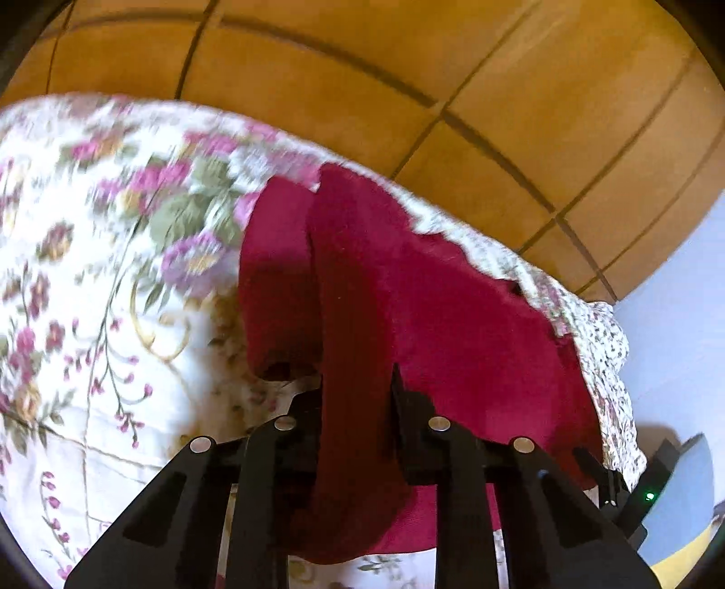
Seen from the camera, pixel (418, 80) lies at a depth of 31.1 centimeters.
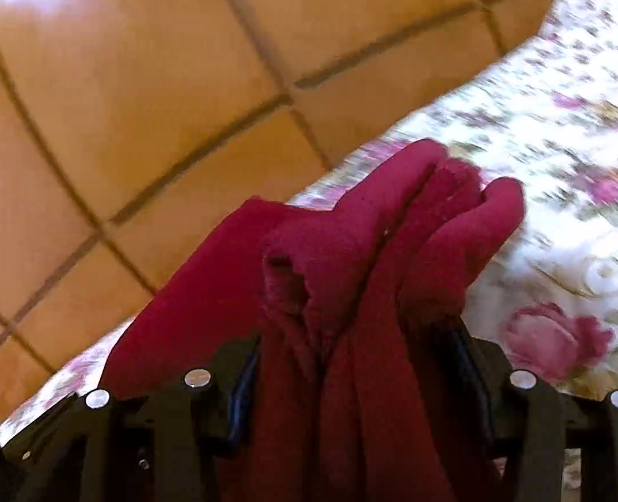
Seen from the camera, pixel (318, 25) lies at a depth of 45.3 centimeters.
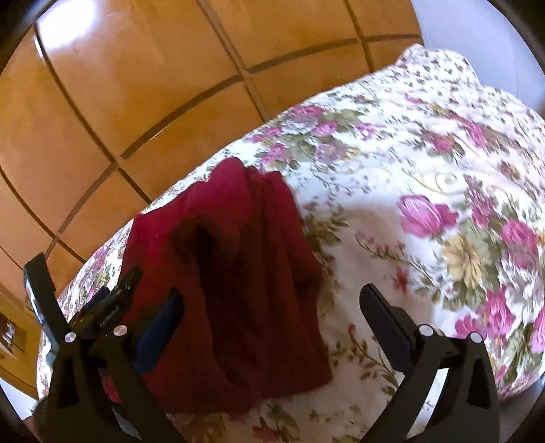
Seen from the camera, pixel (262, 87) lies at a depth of 42.9 centimeters.
